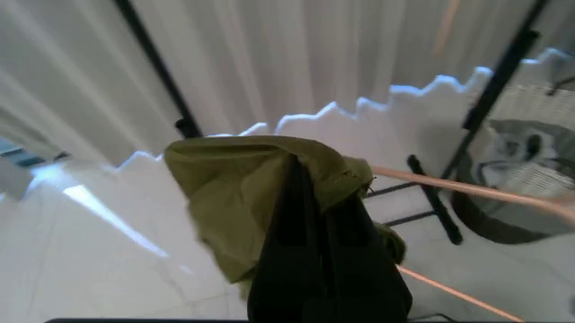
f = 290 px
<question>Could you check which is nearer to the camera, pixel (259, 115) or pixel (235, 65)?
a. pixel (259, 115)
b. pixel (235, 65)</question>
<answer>b</answer>
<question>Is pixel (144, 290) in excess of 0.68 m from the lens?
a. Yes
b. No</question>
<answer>a</answer>
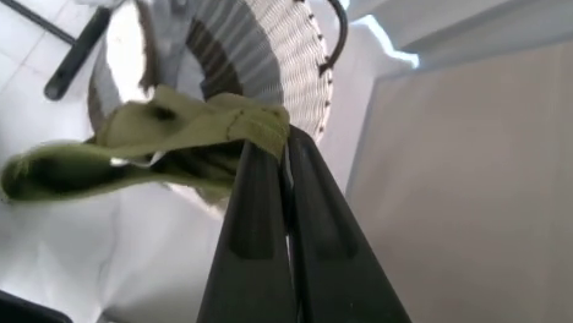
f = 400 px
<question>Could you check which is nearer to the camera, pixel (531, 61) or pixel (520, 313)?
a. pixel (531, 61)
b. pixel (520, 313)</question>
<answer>b</answer>
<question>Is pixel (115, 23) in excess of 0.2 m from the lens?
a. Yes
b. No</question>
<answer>a</answer>
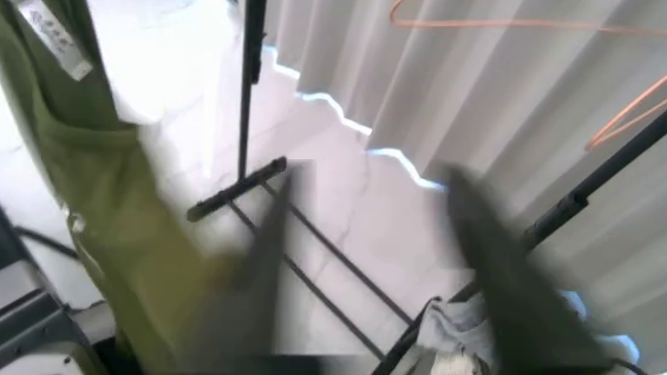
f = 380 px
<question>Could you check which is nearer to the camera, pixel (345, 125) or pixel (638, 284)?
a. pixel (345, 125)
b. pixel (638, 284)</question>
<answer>b</answer>
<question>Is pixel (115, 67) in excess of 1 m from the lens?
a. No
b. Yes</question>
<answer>b</answer>
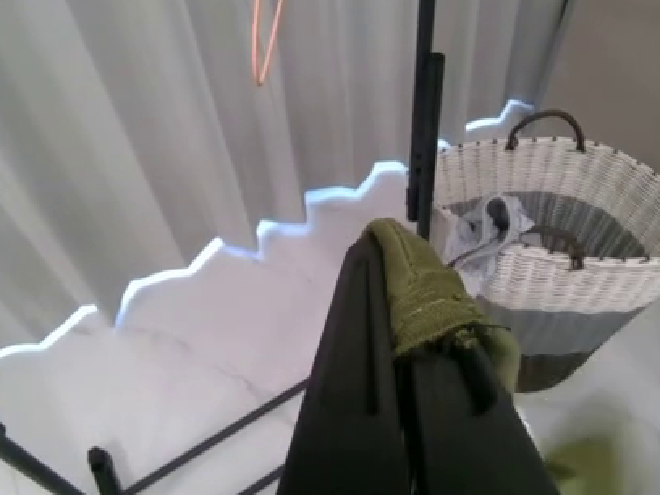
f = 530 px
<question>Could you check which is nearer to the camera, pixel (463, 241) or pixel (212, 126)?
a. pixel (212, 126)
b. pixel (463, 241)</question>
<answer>b</answer>
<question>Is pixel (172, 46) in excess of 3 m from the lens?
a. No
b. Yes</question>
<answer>a</answer>
